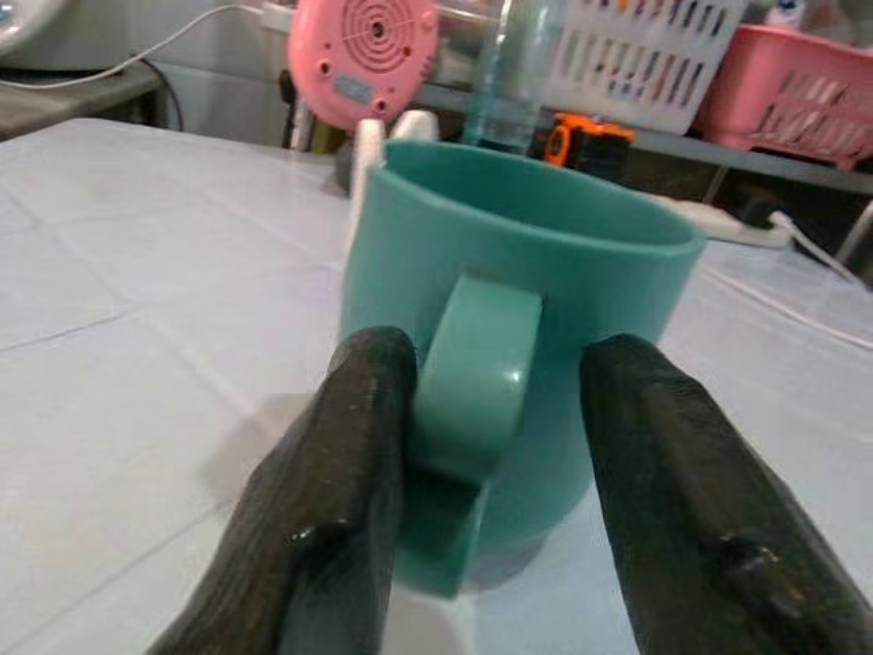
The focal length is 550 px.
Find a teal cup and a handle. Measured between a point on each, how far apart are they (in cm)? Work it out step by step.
Teal cup: pixel (505, 259), depth: about 9.6 cm
Handle: pixel (468, 403), depth: about 7.7 cm
Difference in the image plane: about 2.3 cm
Depth difference = 9.6 - 7.7 = 1.9 cm
Total distance = sqrt(difference in the image plane^2 + depth difference^2) = sqrt(2.3^2 + 1.9^2) = 3.0 cm
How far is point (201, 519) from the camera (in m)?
0.145
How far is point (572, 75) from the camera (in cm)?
57.3
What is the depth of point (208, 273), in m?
0.278
